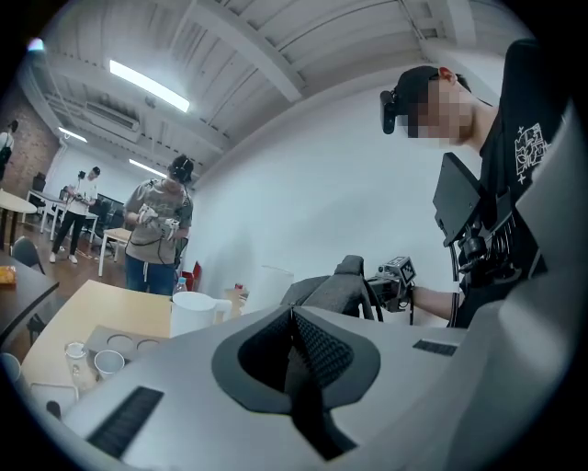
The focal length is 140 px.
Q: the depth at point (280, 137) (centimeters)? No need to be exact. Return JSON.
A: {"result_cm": 137}
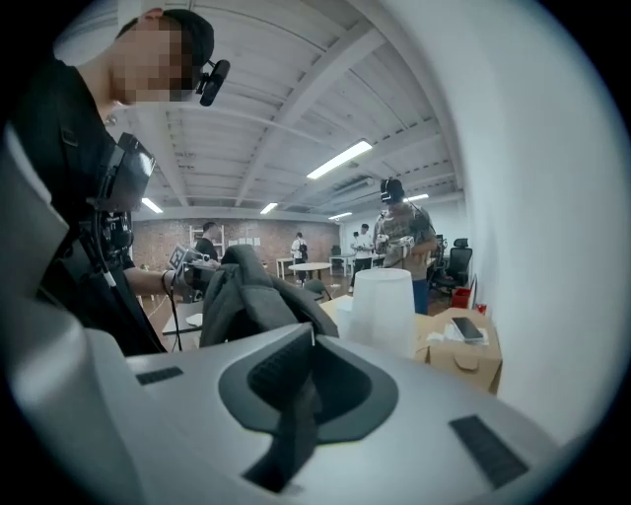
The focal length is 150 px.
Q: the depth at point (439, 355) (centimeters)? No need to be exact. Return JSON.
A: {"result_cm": 28}
